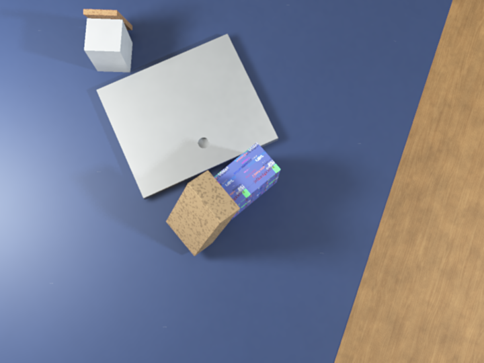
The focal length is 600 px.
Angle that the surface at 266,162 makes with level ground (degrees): 0
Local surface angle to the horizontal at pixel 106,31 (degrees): 0
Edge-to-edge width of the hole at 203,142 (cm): 1.6
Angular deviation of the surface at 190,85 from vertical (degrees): 90
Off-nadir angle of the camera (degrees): 11
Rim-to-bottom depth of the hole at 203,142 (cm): 0.7
